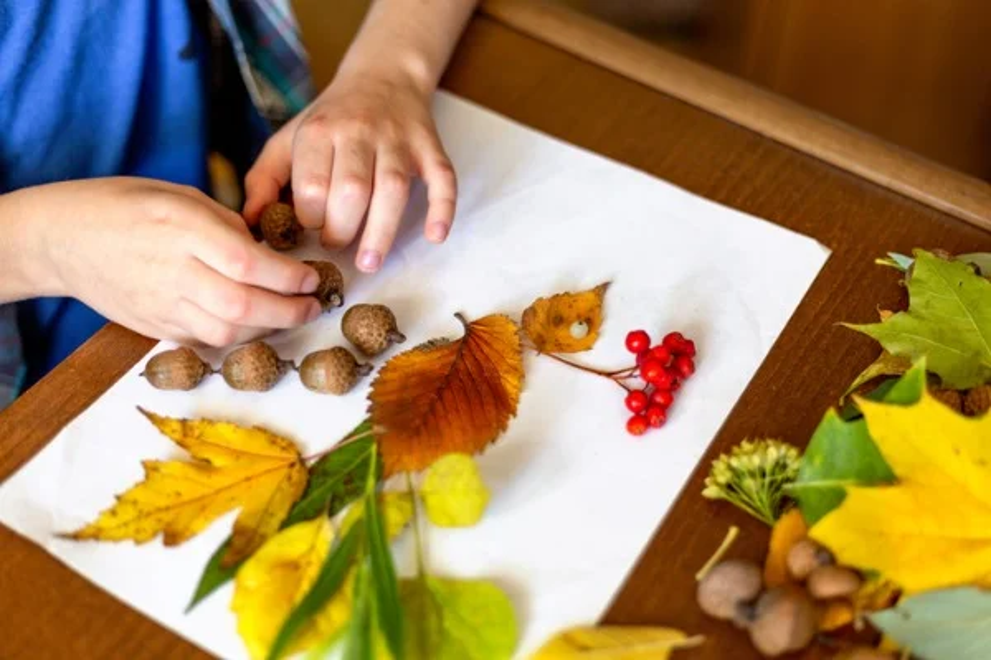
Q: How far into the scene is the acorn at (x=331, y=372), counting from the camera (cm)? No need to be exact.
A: 53 centimetres
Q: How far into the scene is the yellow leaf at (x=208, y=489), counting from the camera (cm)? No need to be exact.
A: 51 centimetres
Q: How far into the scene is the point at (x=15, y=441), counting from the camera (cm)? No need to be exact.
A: 53 centimetres
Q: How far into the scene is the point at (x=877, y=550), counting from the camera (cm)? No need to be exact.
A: 49 centimetres
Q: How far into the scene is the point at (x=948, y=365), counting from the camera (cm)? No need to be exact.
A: 53 centimetres
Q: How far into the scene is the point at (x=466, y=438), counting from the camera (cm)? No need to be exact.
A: 52 centimetres
